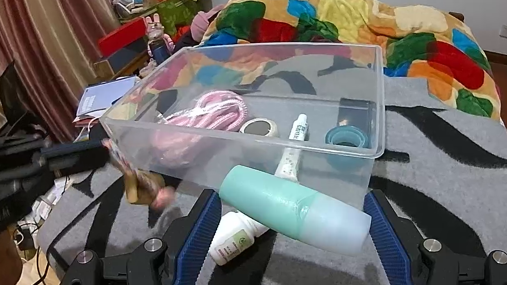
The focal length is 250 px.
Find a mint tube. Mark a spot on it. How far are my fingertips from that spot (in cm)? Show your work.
Where the fingertips would meet: at (291, 201), depth ≈ 12.9 cm
Mint tube: at (301, 213), depth ≈ 9.8 cm
Ahead = object depth - fingertip depth = 9.8 - 12.9 = -3.1 cm
Right of the fingertips ≈ 0.4 cm
Down from the fingertips ≈ -0.4 cm
Straight-line distance = sqrt(ahead^2 + right^2 + down^2) = sqrt((-3.1)^2 + 0.4^2 + (-0.4)^2) = 3.2 cm
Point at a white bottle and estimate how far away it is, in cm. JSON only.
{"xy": [237, 231], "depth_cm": 15.6}
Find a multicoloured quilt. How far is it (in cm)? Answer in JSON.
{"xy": [421, 41], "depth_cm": 57.8}
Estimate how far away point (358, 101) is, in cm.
29.1
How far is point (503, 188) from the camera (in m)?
0.163
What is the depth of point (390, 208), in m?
0.090
